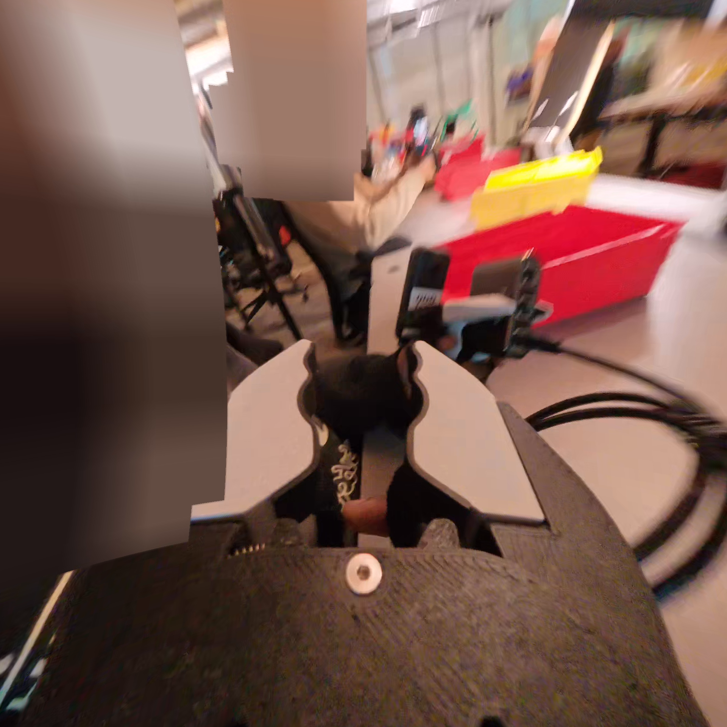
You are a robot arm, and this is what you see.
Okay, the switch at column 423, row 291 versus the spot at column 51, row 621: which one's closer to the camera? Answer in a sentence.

Of the switch at column 423, row 291 and the spot at column 51, row 621, the lower depth value goes to the spot at column 51, row 621.

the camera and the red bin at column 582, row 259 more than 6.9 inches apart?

yes

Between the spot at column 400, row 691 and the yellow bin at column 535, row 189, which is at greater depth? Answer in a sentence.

Of the spot at column 400, row 691 and the yellow bin at column 535, row 189, the one sitting further away is the yellow bin at column 535, row 189.

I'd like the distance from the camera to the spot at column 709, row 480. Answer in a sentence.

The spot at column 709, row 480 appears at a camera distance of 24.2 centimeters.

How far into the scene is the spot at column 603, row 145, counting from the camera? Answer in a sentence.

In this image, the depth of the spot at column 603, row 145 is roughly 435.0 centimeters.

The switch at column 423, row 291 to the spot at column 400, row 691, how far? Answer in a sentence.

The straight-line distance between the switch at column 423, row 291 and the spot at column 400, row 691 is 33.5 centimeters.

